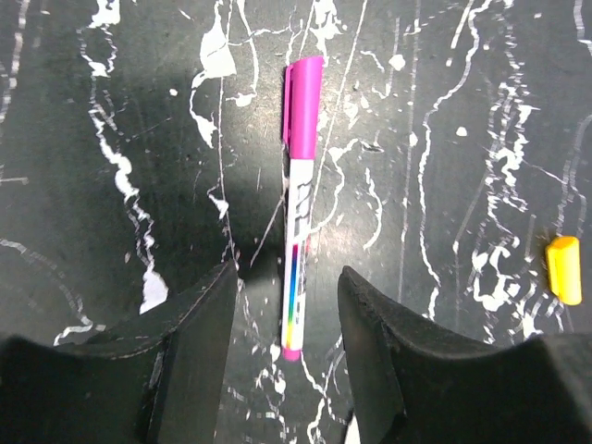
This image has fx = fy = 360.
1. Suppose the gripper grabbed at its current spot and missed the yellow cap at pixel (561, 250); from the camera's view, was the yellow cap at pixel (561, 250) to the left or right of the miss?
Right
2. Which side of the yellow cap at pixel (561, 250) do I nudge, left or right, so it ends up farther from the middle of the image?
Left
